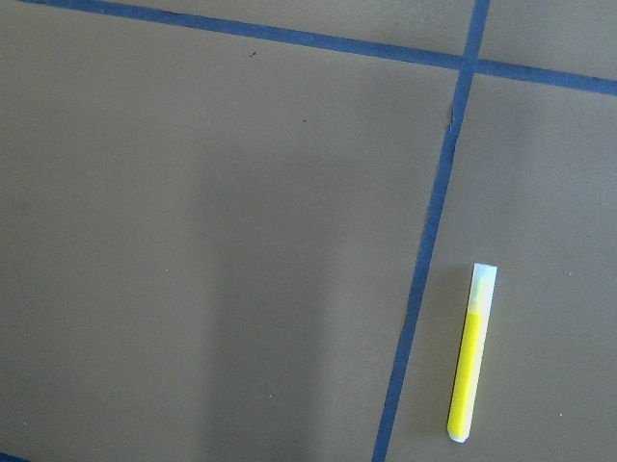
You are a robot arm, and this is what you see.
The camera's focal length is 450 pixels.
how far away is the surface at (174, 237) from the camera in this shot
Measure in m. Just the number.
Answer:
0.360
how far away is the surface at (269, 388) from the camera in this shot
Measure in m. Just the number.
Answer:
0.357
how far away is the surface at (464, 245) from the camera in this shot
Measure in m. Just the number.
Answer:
0.330
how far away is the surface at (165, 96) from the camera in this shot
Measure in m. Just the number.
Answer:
0.355
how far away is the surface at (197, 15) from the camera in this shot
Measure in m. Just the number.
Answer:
0.347
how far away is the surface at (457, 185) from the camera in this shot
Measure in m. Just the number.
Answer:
0.329
